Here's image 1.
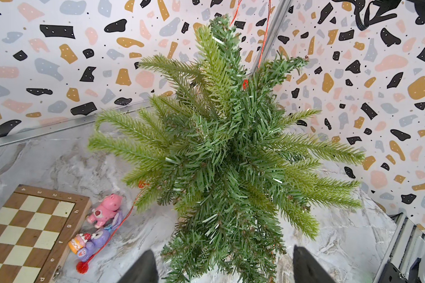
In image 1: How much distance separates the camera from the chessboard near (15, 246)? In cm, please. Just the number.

32.5

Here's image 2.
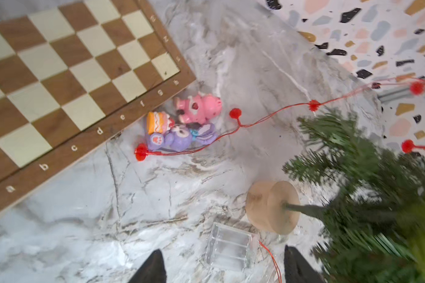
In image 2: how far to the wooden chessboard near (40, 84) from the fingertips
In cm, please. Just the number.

21.1

